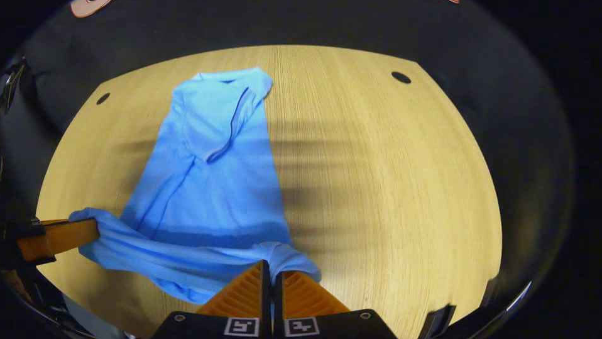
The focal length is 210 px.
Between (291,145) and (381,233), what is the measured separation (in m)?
0.177

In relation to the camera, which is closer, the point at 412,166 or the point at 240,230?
the point at 240,230

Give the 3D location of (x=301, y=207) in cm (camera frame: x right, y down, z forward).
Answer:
(0.1, 5.0, 23.5)

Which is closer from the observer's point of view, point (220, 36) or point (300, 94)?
point (300, 94)

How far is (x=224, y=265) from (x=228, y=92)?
0.315 metres

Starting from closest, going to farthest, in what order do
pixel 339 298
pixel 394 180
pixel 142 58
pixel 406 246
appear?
1. pixel 339 298
2. pixel 406 246
3. pixel 394 180
4. pixel 142 58

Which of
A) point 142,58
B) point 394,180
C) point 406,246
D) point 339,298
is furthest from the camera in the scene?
point 142,58

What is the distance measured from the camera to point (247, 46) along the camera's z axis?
459 millimetres

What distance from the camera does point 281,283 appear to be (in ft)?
0.344

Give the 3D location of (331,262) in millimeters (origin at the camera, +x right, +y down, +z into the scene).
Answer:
(37, 115, 201)

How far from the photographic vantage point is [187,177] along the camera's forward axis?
0.231 m

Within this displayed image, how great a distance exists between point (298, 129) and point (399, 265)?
254 millimetres

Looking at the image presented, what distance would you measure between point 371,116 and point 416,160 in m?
0.113

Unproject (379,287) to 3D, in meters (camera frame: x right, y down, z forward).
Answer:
(0.097, 0.149, 0.184)

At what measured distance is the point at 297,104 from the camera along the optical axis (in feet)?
1.084

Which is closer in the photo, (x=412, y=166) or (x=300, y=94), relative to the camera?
(x=412, y=166)

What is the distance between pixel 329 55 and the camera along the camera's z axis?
0.445m

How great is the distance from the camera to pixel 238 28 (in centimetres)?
38.2

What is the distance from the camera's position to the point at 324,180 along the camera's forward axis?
256 millimetres

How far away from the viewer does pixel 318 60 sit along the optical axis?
42.4 cm

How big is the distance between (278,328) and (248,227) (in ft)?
0.513

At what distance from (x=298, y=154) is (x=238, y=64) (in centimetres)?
32.4

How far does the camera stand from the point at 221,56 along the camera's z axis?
431mm
